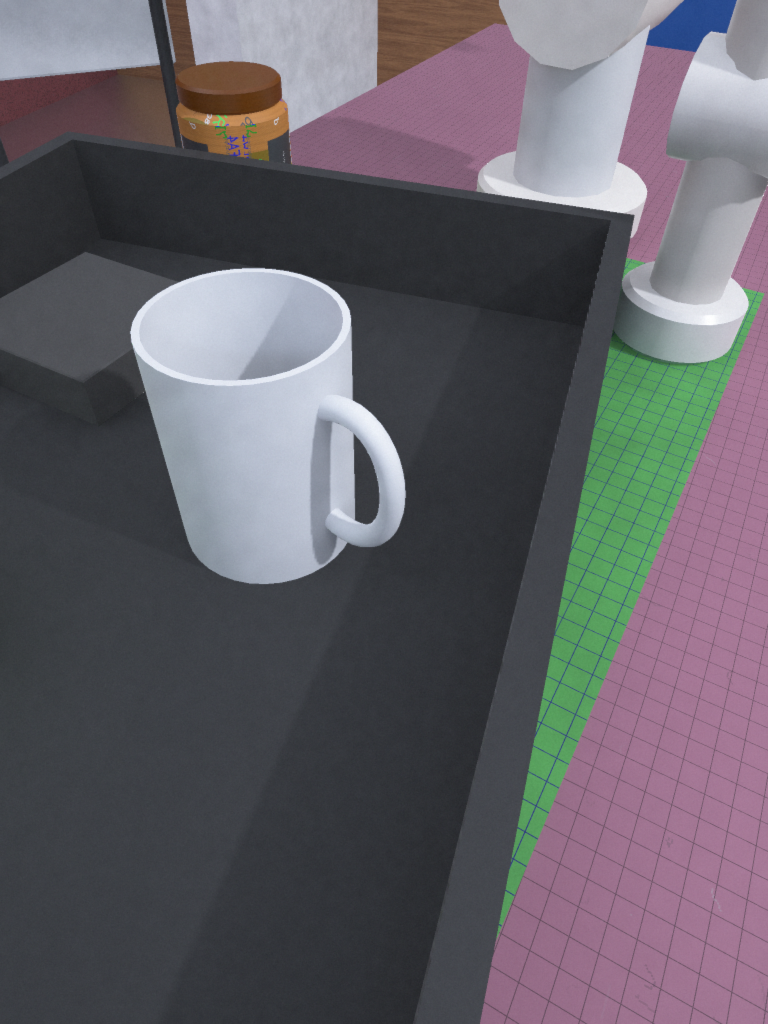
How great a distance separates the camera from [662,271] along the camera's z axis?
0.43 meters

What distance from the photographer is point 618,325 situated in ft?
1.50

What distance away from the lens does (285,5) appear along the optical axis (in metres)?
2.23

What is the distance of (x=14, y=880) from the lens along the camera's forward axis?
22.9 cm

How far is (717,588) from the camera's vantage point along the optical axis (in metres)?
0.32

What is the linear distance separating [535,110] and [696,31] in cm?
158.6

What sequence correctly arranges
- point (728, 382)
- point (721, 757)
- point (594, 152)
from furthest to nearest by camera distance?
point (594, 152) → point (728, 382) → point (721, 757)

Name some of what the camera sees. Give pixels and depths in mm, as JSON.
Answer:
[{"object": "box", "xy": [77, 336], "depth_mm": 395}]

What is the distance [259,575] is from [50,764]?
0.353 ft

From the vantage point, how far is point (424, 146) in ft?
2.31

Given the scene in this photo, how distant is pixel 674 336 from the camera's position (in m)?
0.43

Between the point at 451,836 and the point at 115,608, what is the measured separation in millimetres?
169

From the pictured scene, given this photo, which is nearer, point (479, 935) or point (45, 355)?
point (479, 935)

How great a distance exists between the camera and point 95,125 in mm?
3157

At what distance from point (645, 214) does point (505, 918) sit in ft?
1.87

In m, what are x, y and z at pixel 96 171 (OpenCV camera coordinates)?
(-0.208, -0.246, 0.504)

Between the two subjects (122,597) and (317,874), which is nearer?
(317,874)

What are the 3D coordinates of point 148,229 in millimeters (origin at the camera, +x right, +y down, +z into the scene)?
(-177, -212, 525)
